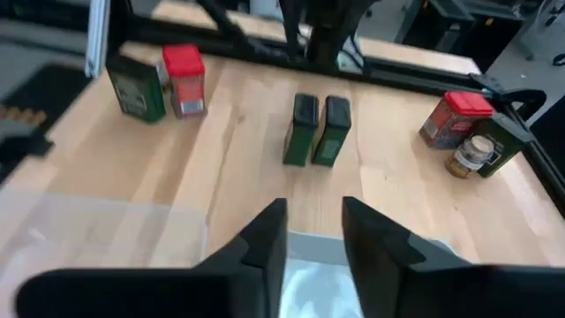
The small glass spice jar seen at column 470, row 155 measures 4.1 cm across.
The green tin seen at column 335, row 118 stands 8.2 cm high.
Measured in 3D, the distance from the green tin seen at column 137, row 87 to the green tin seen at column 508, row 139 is 49.6 cm.
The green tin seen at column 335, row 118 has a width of 3.3 cm.
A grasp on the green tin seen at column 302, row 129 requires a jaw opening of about 3.2 cm.
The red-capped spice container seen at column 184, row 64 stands 8.3 cm high.
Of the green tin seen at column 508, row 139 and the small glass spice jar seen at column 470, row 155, the green tin is taller.
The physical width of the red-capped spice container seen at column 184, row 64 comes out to 4.1 cm.
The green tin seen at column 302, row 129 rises 8.3 cm from the table.
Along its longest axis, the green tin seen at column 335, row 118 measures 9.3 cm.
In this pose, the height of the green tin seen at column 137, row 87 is 8.3 cm.
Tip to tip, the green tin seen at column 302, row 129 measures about 9.2 cm.
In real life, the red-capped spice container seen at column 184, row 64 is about 9.3 cm long.
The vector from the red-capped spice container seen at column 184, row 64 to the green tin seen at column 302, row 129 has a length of 17.6 cm.
